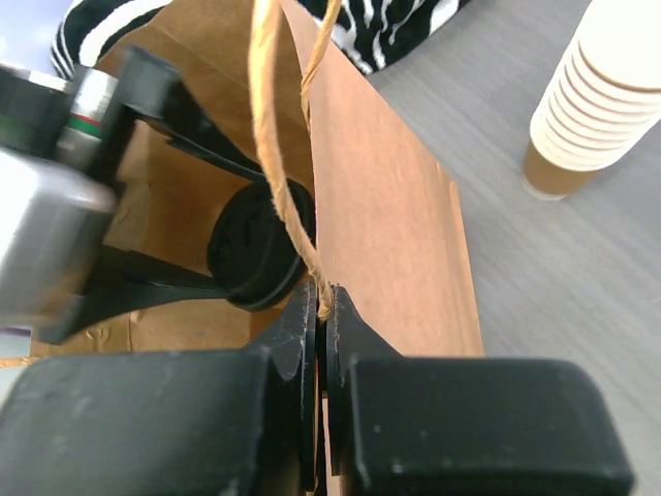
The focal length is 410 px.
- how much behind the spot at x=500, y=431 is the spot at x=595, y=28
In centimetres, please.
- 25 centimetres
- What's the camera depth reading for the lid seen at x=258, y=248? In centimetres, please.
- 24 centimetres
- Let me know the depth of the spot at x=181, y=269. In centimetres, please.
- 24 centimetres
- What's the length of the vector from the spot at x=592, y=111 to the lid seen at x=258, y=248? In centimetres, please.
- 27 centimetres
- Between the spot at x=181, y=269 and the spot at x=539, y=210, what's the distance? In centimetres, please.
- 39 centimetres
